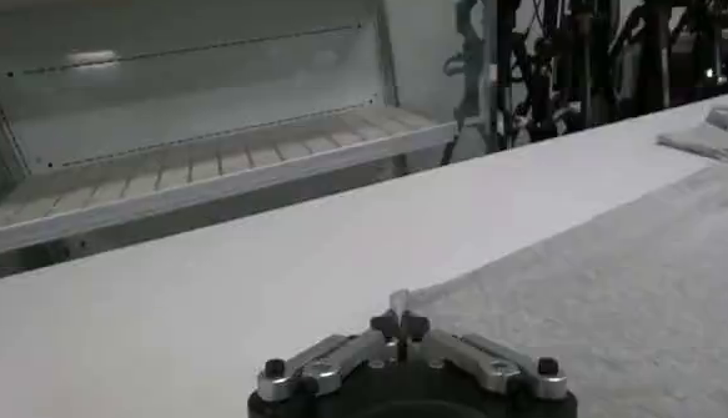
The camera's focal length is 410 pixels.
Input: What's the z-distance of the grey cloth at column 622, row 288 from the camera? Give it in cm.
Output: 23.0 cm.
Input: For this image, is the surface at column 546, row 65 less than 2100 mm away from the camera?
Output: Yes.
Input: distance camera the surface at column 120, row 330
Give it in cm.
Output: 26.0 cm.
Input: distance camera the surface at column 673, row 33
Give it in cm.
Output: 130.5 cm.
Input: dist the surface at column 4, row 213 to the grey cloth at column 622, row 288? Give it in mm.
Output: 928 mm.
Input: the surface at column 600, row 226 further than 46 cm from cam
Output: No.
